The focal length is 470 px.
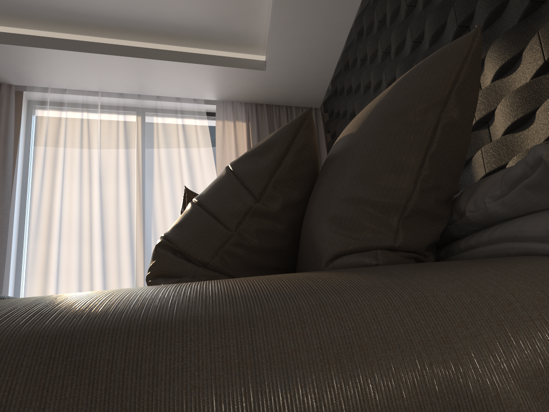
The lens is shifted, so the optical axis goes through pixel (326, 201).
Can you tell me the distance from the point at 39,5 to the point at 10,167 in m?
1.16

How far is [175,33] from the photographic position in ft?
11.2

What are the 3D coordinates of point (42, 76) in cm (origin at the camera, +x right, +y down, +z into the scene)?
(-209, -92, 347)

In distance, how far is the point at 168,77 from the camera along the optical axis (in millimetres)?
3646

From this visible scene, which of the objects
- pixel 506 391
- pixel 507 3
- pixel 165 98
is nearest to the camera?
pixel 506 391

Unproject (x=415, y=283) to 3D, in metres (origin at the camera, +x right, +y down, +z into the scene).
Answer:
(0.10, 0.09, 0.51)

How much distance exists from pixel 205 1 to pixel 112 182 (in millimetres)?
1511

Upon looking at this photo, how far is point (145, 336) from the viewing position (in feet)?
1.34

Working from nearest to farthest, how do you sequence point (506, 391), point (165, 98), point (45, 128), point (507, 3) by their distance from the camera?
point (506, 391), point (507, 3), point (45, 128), point (165, 98)

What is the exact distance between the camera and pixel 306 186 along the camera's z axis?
1104 millimetres

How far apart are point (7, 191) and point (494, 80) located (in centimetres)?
331

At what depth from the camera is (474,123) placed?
172 cm

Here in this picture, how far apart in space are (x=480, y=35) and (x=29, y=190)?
3495 millimetres

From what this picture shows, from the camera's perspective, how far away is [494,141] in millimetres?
1615

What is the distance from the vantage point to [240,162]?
3.69 ft

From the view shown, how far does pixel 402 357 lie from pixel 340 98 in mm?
3478

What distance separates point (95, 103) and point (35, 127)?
0.47 m

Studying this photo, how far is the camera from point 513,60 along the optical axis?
4.94ft

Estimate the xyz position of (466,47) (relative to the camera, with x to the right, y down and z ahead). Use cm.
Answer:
(28, -31, 95)

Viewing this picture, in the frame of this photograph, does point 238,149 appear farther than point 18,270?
Yes

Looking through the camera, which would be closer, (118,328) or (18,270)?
(118,328)

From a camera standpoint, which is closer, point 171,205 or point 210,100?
point 171,205

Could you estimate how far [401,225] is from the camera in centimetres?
89
